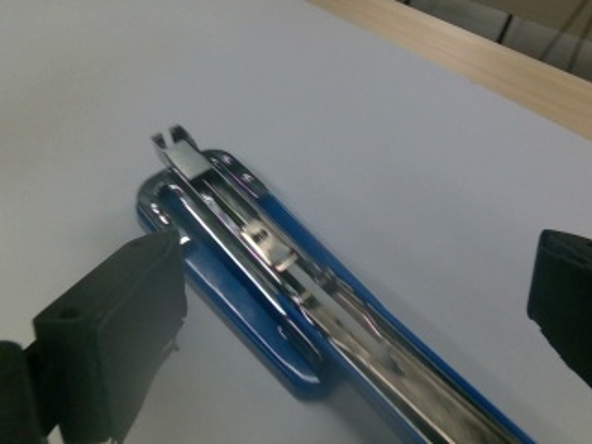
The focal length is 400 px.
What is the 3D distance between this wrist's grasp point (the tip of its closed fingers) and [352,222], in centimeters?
9.2

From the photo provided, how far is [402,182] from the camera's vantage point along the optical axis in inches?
8.56

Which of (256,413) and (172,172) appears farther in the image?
(172,172)

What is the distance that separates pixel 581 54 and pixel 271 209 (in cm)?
134.2

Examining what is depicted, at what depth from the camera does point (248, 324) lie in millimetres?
162

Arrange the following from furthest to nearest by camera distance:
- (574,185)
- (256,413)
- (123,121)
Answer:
(123,121)
(574,185)
(256,413)

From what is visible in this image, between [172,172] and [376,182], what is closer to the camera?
[172,172]

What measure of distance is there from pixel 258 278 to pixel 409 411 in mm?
73

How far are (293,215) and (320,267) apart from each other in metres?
0.061

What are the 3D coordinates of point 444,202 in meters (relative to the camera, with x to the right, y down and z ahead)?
(0.079, -0.010, 0.208)

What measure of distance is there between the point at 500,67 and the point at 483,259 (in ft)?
0.705

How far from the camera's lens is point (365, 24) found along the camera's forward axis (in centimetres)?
36.8

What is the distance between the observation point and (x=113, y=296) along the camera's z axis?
0.216 ft

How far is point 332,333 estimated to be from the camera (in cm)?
13.5

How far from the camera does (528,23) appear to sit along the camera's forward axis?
3.800 ft

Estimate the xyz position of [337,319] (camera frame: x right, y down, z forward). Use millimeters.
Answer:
(14, 33, 137)

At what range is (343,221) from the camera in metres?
0.204

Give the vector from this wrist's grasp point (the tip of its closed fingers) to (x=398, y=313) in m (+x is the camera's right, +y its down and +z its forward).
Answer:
(0.029, 0.033, 0.060)

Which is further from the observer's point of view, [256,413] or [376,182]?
[376,182]

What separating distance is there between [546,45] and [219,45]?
1.222 meters

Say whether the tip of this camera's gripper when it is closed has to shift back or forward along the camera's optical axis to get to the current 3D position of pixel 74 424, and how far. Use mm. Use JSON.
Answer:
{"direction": "back", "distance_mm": 50}

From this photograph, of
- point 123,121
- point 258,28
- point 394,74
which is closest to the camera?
point 123,121

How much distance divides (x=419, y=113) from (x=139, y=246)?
0.707 ft

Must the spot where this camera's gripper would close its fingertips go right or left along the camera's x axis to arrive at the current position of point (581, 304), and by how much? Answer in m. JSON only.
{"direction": "right", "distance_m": 0.041}

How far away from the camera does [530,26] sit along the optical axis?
115.8 centimetres

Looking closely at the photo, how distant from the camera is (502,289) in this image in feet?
0.576

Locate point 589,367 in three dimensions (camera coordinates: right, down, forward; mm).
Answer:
(57, 29, 75)
